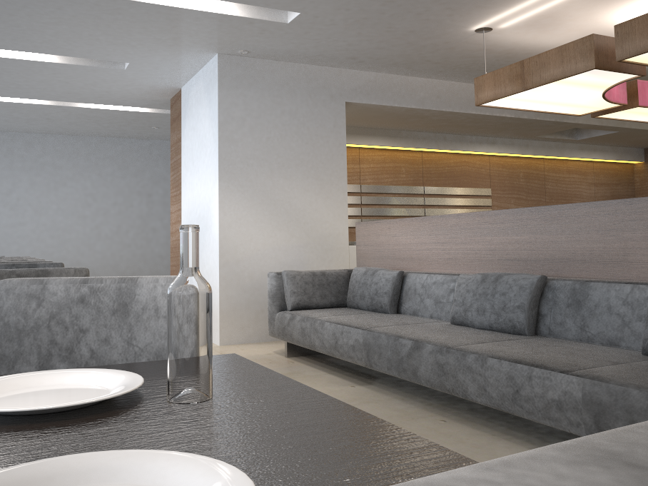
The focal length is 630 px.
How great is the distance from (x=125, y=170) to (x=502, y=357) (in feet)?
25.7

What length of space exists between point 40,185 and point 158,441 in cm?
919

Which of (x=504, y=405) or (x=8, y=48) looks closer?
(x=504, y=405)

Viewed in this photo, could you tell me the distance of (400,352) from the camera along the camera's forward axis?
3.28m

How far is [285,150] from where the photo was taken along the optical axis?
18.5 ft

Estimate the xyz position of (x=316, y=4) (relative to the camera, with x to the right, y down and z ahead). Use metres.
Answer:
(-0.05, -1.67, 4.30)

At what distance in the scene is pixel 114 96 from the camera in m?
6.80

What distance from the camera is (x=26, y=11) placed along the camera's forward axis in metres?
4.29

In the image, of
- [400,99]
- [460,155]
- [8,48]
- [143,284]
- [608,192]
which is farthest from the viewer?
[608,192]

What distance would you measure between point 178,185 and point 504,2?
380cm

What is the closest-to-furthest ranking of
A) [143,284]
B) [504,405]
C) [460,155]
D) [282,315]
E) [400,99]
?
[143,284]
[504,405]
[282,315]
[400,99]
[460,155]

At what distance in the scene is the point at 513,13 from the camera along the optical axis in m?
4.57

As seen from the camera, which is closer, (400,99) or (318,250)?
(318,250)

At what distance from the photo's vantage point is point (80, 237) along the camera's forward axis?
9087mm

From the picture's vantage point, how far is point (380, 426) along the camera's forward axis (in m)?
0.62

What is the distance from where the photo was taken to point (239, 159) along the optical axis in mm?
5430

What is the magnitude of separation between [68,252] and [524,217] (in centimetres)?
725

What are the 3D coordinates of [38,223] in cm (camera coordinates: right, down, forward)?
(-405, -28, 884)

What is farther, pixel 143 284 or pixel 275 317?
pixel 275 317

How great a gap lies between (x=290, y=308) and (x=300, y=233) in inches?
45.1

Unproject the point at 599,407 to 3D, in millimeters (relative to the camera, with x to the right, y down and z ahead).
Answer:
(926, 548, 2193)

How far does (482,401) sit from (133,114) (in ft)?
20.6

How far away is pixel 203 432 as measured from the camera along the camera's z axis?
60 centimetres
